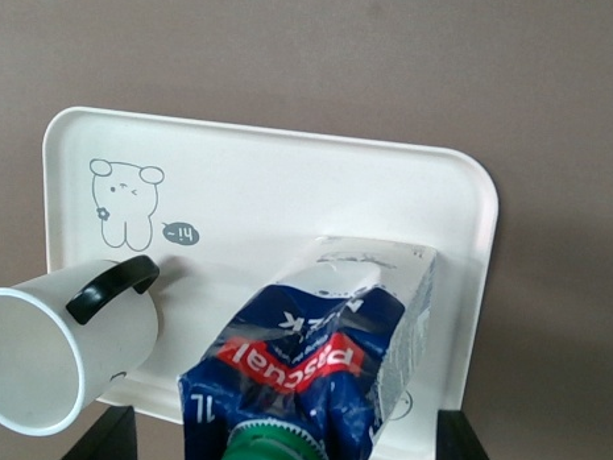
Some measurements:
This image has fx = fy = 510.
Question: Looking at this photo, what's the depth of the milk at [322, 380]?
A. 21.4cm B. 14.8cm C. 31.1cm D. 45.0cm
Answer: B

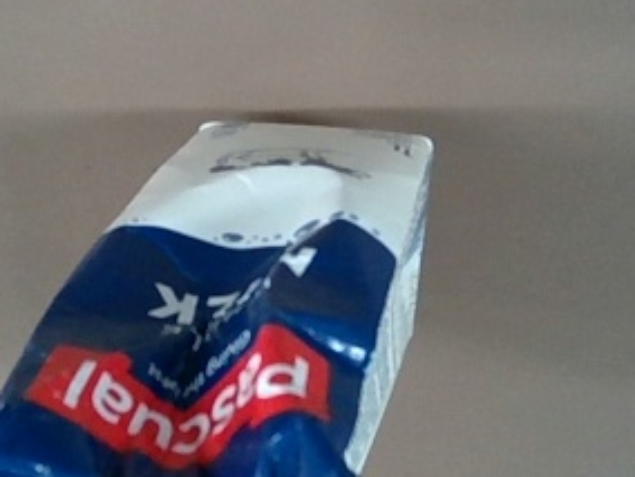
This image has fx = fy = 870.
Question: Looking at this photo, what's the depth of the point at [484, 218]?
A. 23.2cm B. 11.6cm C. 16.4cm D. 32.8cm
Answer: D

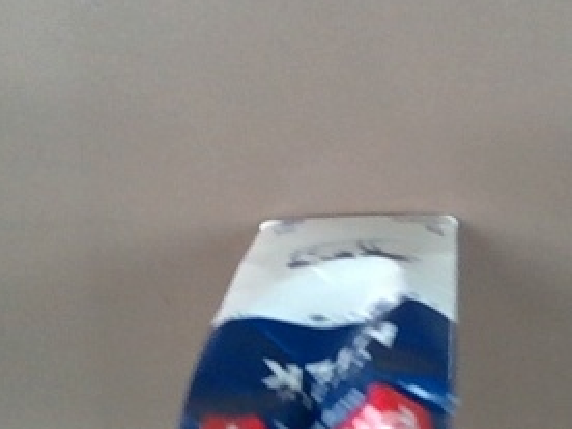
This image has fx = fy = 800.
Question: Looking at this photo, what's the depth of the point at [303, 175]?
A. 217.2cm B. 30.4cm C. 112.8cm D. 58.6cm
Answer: B

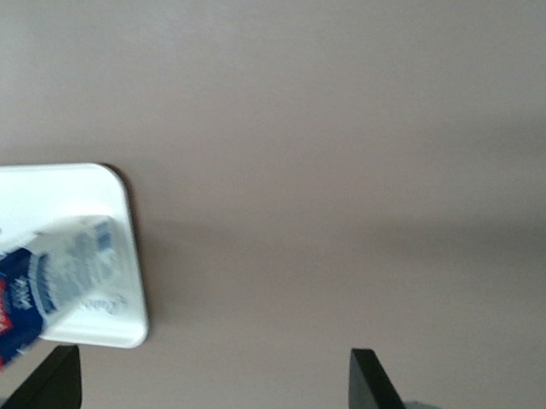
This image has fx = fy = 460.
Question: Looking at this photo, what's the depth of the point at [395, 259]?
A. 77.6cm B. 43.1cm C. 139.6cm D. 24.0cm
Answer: B

